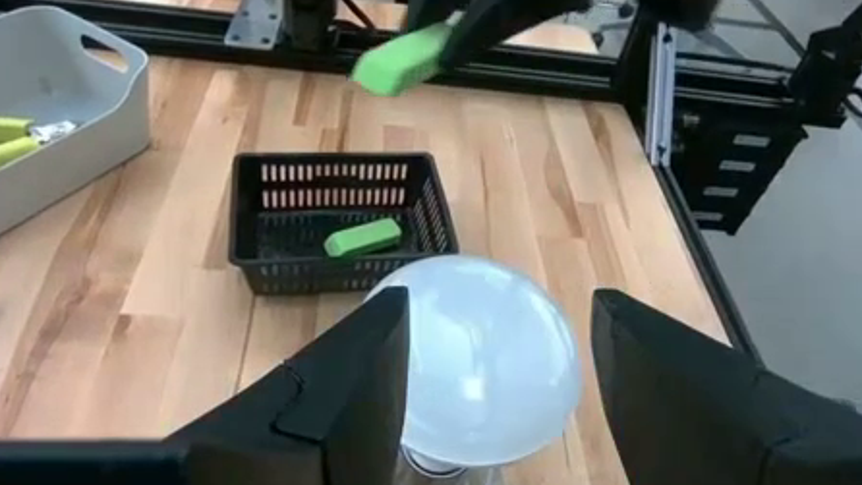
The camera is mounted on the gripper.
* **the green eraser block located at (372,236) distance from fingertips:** 14.6in.
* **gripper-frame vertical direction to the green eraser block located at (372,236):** Down.
